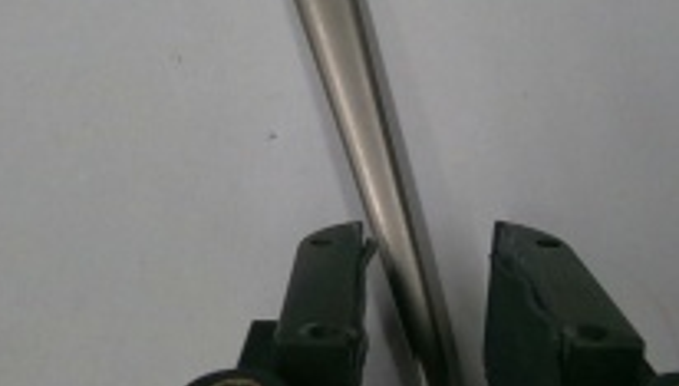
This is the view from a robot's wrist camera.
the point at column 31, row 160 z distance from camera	11.9 cm
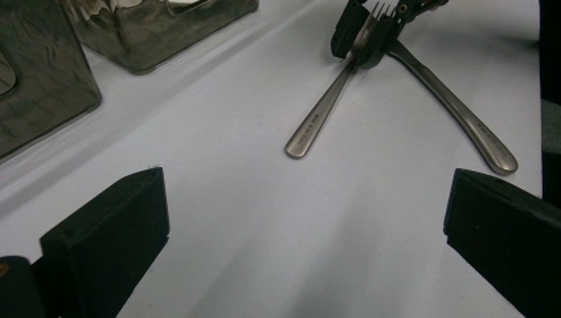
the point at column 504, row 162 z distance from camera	17.9 cm
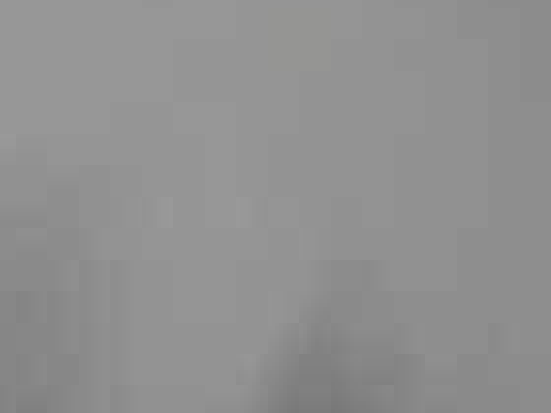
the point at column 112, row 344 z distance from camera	15.0 cm
